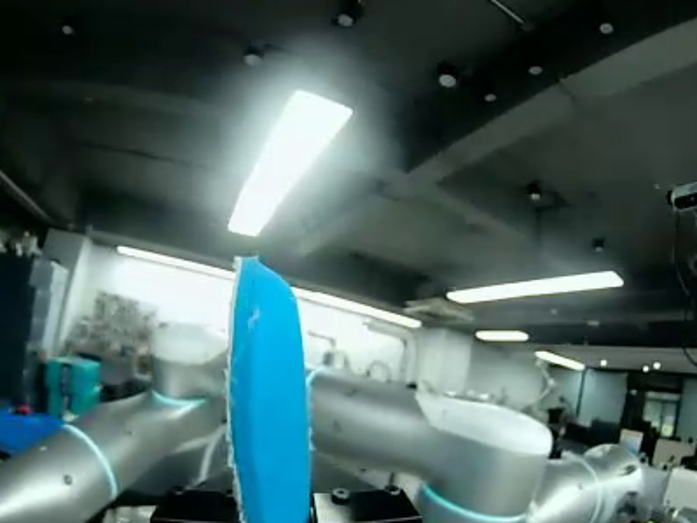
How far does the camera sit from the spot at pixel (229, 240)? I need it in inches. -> The camera is 195.0in from the spot at pixel (229, 240).
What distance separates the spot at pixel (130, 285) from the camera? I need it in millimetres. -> Close to 4555mm.
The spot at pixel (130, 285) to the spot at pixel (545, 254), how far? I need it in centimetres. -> Looks like 523.6cm.
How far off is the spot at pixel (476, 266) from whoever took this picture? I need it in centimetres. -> About 442.3cm from the camera.
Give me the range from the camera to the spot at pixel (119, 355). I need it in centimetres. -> Somewhere near 417.2cm.
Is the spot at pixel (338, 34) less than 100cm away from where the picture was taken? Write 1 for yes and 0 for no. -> 0
